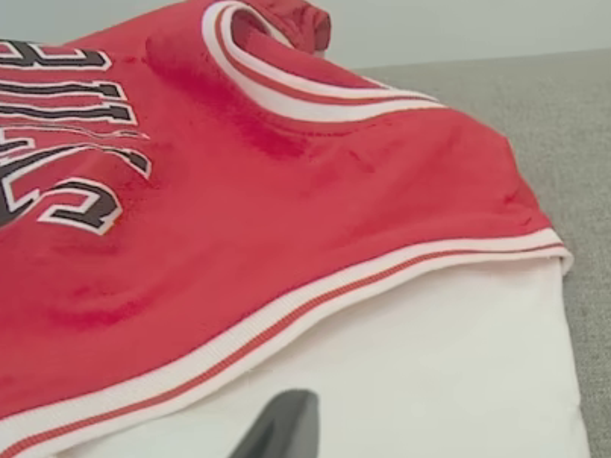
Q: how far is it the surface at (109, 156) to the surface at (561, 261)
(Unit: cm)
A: Somewhere around 15.4 centimeters.
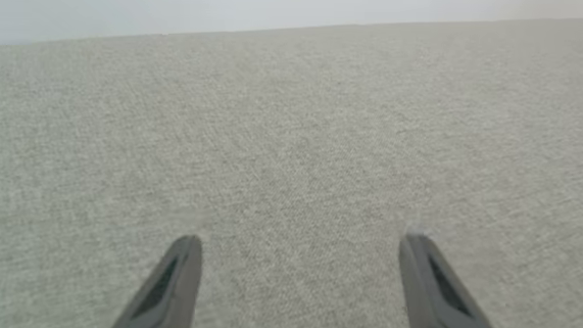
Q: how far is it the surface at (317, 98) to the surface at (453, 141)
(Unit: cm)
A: Somewhere around 6.0 centimeters.
